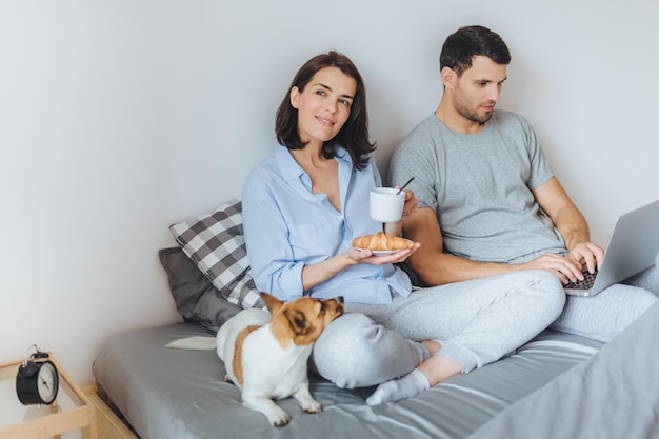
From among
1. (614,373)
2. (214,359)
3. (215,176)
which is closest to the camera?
(614,373)

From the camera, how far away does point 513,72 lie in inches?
101

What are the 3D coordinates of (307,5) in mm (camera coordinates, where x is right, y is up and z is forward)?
(-65, 648, 1980)

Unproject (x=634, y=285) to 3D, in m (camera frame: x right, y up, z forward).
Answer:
(0.89, -0.19, 1.90)

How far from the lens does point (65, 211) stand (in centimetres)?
162

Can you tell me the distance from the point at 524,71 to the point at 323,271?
146 cm

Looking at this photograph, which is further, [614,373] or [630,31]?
[630,31]

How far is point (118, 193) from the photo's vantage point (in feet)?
5.58

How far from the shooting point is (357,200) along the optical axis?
182 centimetres

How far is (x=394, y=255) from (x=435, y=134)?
0.73m

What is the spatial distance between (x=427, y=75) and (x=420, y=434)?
1.46m

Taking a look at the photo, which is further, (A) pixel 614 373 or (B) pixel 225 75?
(B) pixel 225 75

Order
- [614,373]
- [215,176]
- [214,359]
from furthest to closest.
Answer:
[215,176] → [214,359] → [614,373]

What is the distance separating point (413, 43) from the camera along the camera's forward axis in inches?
89.4

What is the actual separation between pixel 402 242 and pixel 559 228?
0.92 metres

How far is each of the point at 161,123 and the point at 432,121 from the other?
0.90m

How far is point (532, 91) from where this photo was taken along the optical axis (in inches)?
103

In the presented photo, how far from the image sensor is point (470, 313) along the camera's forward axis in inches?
65.2

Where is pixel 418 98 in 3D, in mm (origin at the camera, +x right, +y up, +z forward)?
(318, 433, 2336)

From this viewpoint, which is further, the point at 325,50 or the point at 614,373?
the point at 325,50

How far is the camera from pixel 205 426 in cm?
126

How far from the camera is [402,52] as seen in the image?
88.7 inches

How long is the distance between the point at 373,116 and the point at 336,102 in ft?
1.58
